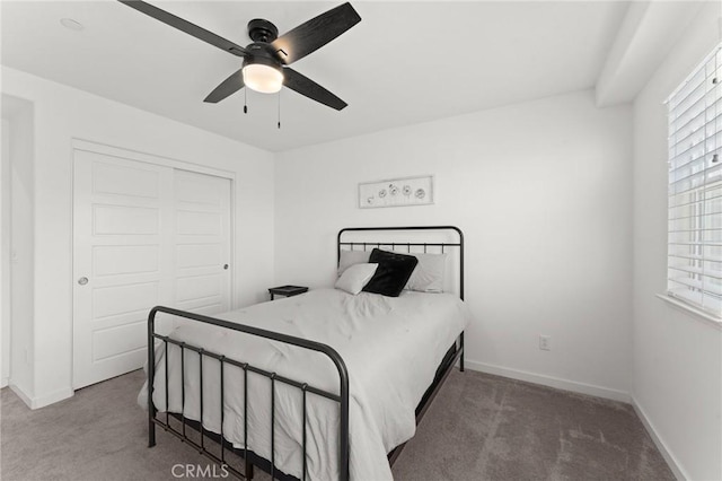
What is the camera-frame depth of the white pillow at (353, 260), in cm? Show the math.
Edges: (338, 267), (370, 252)
Actual size parallel to the image plane ≈ 38.8 cm
Size in pixels = √((370 − 338)² + (267 − 252)²) = 35 px
Focal length ≈ 300 px
Depth = focal length × actual size / size in pixels = 300 × 38.8 / 35 = 332.6 cm
